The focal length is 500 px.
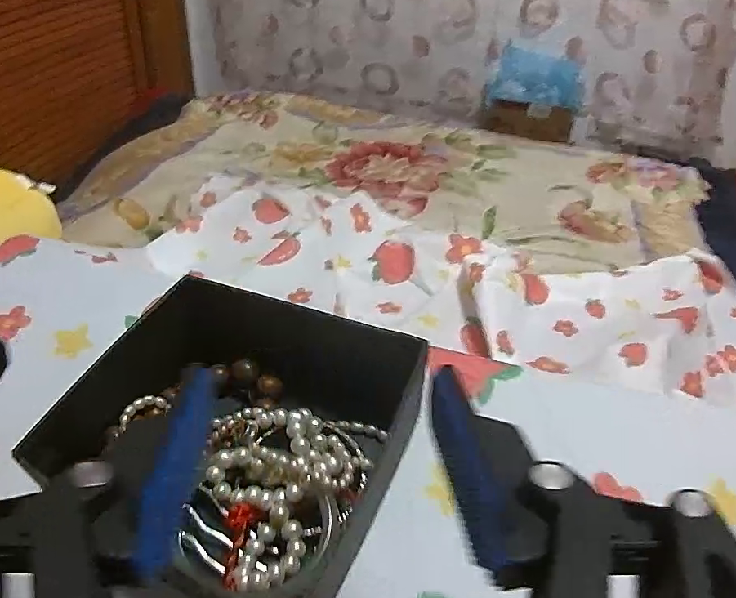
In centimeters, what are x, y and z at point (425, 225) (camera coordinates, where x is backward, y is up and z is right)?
(-91.8, 13.5, 10.8)

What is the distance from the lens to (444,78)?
1.859 metres

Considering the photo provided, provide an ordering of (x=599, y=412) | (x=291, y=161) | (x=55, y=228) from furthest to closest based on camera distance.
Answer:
(x=291, y=161), (x=55, y=228), (x=599, y=412)

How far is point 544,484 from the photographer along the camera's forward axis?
7.6 cm

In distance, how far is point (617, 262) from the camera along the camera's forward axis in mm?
824

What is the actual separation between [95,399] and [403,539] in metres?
0.147

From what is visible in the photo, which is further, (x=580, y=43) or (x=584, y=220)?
(x=580, y=43)

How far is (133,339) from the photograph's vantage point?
21.5 centimetres

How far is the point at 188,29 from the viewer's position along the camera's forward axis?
6.232 feet

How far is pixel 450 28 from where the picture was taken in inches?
67.97

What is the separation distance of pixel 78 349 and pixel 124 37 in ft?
3.610

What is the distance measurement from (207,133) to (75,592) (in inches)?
47.73

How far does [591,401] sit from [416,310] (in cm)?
44.4

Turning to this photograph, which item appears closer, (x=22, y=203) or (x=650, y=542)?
(x=650, y=542)

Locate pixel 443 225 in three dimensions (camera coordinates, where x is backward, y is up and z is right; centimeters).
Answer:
(-91.5, 13.3, 14.1)

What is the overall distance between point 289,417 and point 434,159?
100.0 cm

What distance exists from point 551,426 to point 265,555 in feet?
0.492

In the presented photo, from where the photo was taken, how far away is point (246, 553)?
176mm

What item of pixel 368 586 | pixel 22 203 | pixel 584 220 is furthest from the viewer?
pixel 584 220

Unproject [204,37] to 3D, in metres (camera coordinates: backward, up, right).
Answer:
(-1.976, 1.184, -0.729)

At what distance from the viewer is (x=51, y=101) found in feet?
2.866

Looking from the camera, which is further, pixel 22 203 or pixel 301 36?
pixel 301 36

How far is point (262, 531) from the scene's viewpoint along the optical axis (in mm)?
180
